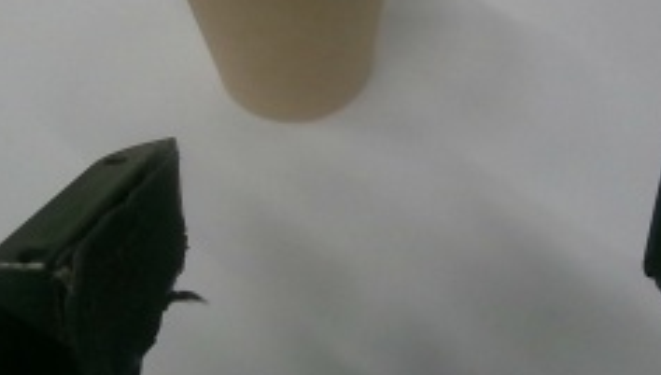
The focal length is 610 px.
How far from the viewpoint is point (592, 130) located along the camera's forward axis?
199 mm

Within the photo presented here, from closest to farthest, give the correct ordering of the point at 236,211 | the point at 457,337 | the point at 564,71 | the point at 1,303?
1. the point at 1,303
2. the point at 457,337
3. the point at 236,211
4. the point at 564,71

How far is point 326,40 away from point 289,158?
0.046 meters

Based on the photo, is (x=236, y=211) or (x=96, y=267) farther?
(x=236, y=211)

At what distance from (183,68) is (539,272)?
0.451ft

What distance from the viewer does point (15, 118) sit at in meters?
0.208

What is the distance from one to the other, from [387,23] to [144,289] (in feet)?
0.550

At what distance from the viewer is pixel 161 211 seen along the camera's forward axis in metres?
0.087

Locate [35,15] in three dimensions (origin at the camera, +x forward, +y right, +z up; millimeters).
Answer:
(232, -112, 66)

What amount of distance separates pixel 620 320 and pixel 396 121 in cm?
9.0

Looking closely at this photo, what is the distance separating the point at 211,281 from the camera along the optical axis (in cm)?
17.8

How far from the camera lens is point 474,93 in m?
0.208

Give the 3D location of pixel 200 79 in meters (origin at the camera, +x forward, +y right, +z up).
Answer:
(0.214, -0.046, 0.038)

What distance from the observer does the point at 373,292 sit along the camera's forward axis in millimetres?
175

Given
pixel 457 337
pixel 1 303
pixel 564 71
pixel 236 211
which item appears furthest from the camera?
pixel 564 71

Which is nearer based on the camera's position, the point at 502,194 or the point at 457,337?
the point at 457,337

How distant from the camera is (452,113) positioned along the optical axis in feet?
0.670

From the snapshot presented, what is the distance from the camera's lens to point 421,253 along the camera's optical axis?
0.180m

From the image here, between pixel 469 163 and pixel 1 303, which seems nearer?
pixel 1 303

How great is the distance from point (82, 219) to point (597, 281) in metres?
0.149

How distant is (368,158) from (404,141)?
0.045 feet

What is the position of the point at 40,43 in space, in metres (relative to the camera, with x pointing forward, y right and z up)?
(0.225, -0.107, 0.053)

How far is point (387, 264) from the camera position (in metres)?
0.179
